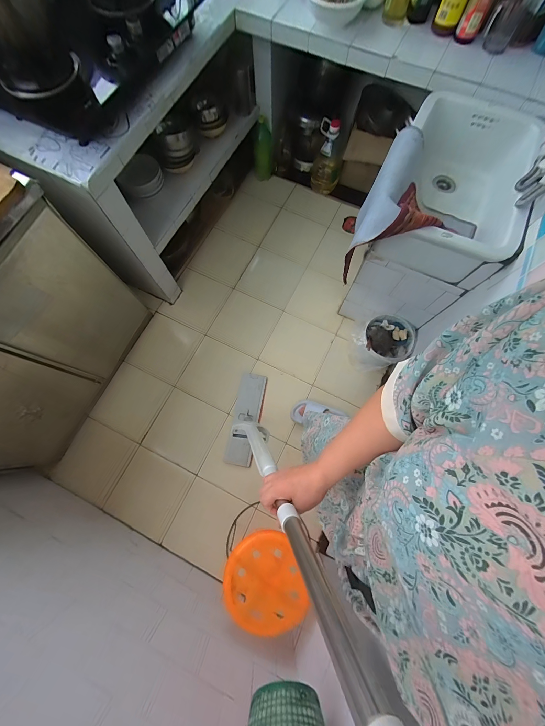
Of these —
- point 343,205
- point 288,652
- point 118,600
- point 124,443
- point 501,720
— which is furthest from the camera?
point 343,205

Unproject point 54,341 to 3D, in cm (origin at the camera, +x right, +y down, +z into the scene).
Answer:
(-74.0, -7.3, 91.9)

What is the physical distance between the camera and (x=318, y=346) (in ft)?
4.573

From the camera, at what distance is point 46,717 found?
466mm

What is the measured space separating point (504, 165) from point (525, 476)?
4.153 ft

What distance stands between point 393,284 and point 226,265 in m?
0.867

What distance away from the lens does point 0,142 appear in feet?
2.632

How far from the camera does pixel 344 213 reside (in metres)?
1.609

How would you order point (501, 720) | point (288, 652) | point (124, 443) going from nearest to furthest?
point (501, 720) < point (288, 652) < point (124, 443)

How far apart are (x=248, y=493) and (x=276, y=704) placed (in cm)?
67.4

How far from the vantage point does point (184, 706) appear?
0.589 m

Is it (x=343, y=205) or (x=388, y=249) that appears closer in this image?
(x=388, y=249)

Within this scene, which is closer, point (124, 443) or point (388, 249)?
point (388, 249)

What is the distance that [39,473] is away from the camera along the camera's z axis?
1.118m

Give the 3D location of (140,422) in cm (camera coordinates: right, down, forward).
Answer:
(-62.2, 28.3, 127.6)

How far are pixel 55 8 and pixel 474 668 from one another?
68.13 inches

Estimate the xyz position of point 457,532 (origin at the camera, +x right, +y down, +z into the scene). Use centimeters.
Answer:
(13.6, 12.4, 19.8)

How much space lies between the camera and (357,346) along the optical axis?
3.864 feet

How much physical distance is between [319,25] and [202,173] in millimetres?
649

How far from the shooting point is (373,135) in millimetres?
1335

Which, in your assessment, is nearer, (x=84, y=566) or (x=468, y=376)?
(x=468, y=376)

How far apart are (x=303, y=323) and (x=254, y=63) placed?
3.884 feet

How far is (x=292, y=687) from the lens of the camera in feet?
1.748
